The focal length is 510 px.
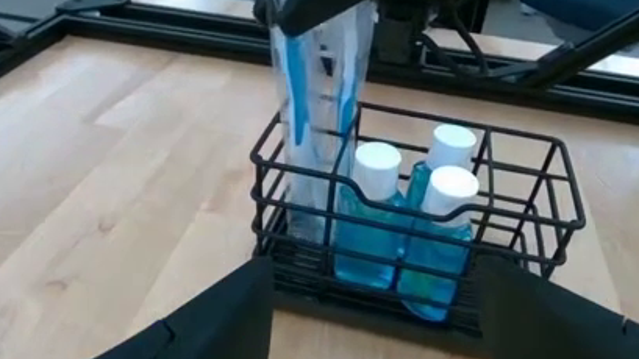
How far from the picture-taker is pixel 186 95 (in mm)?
478

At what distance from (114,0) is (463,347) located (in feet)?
1.783

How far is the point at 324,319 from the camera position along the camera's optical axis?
0.950ft

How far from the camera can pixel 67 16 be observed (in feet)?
1.845

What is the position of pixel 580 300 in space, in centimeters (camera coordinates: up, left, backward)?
(-2.0, -4.2, -8.1)

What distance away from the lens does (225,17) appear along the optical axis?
1.913ft

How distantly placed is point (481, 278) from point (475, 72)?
43.9 centimetres

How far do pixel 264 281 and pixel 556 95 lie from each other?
0.477 metres

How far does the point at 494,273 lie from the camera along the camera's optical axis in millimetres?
96

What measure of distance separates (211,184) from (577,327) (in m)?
0.329

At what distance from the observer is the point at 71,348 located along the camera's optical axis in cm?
26.5

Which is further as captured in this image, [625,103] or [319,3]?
[625,103]

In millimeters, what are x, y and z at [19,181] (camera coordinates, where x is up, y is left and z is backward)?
(-2, 218, -367)

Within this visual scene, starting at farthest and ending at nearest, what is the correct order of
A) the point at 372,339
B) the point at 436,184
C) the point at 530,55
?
1. the point at 530,55
2. the point at 372,339
3. the point at 436,184

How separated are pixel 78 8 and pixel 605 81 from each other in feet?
1.909

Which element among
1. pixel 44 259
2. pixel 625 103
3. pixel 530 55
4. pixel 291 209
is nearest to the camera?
pixel 291 209

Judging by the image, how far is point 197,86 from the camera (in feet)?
1.616

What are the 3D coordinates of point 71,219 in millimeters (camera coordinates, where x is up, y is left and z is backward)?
(-27, 167, -340)

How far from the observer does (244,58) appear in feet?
1.764

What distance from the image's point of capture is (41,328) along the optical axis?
0.273 metres

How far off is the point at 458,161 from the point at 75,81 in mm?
393

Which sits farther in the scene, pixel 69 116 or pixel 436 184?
pixel 69 116

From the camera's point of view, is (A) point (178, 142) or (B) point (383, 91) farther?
(B) point (383, 91)
